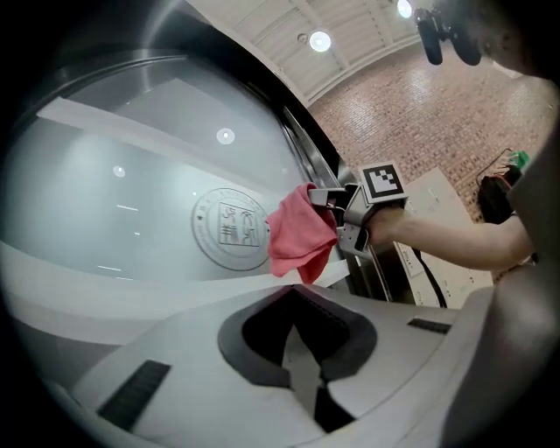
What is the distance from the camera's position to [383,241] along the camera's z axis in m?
0.173

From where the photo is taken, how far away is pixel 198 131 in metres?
0.171

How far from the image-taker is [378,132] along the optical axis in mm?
1724

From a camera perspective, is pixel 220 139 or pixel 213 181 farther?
pixel 220 139

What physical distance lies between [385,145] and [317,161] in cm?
209.0

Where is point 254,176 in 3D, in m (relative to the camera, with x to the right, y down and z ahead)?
(-0.060, -0.087, 0.241)

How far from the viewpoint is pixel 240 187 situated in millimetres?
196

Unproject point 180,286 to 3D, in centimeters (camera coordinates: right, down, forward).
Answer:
(-8.5, 5.3, 8.4)

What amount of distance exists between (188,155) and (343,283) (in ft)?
1.401

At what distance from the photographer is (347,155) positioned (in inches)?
80.95

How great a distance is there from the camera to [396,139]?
1.509m

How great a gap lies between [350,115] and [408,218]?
10.482 ft

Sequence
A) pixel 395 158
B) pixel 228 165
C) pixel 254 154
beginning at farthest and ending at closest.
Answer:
pixel 395 158 > pixel 254 154 > pixel 228 165

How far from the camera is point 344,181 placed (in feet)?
4.719

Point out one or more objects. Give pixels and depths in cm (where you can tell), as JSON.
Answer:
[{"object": "seal", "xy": [229, 230], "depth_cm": 14.8}, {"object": "brick wall", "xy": [437, 106]}, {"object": "cloth", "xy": [299, 241]}, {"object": "white cabinet", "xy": [438, 217]}]

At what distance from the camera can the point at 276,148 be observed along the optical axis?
0.435 m

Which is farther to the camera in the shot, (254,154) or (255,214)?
(254,154)

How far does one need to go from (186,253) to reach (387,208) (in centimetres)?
24.9
